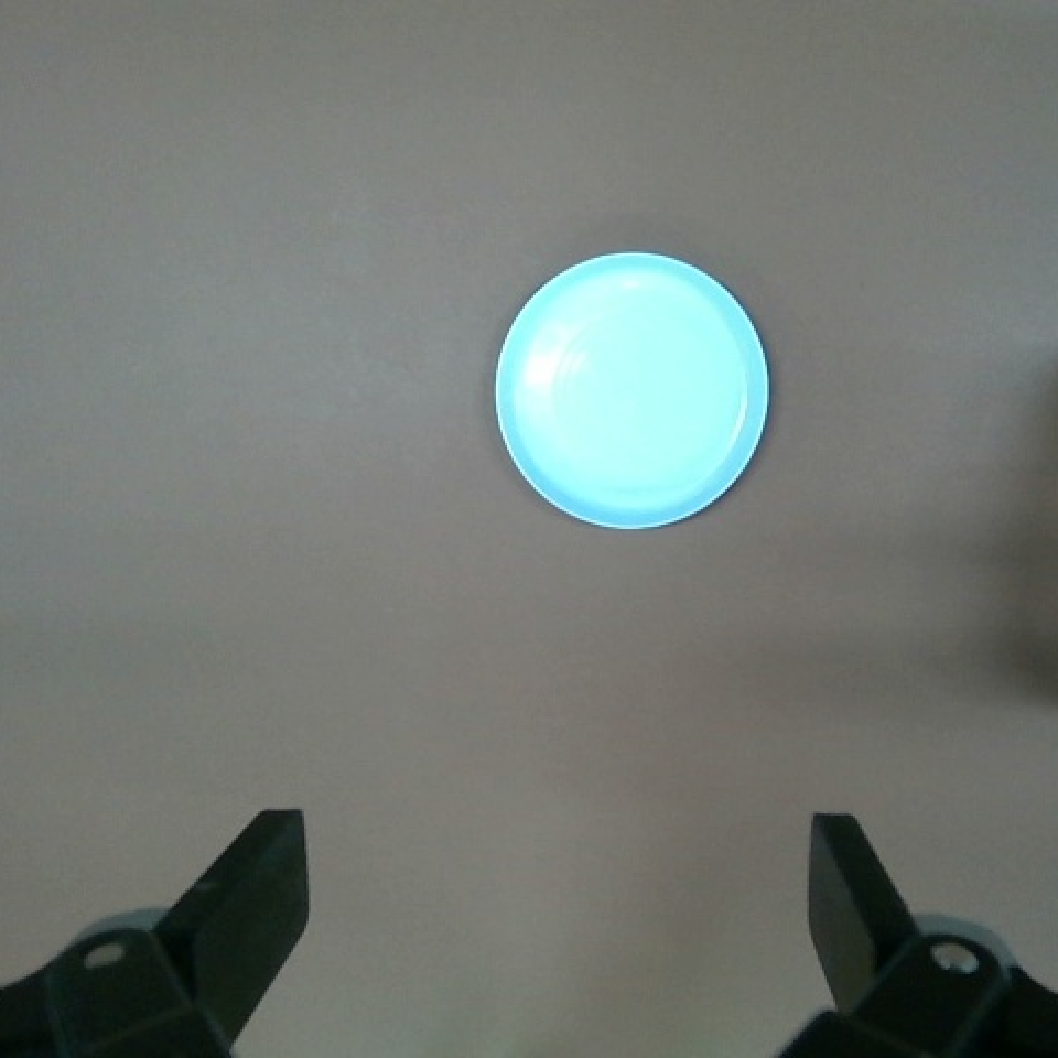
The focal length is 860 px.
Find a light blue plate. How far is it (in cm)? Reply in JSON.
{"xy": [631, 373], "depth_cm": 59.0}
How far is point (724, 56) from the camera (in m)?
0.565
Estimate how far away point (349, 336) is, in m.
0.605
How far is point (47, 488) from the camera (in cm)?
63.4
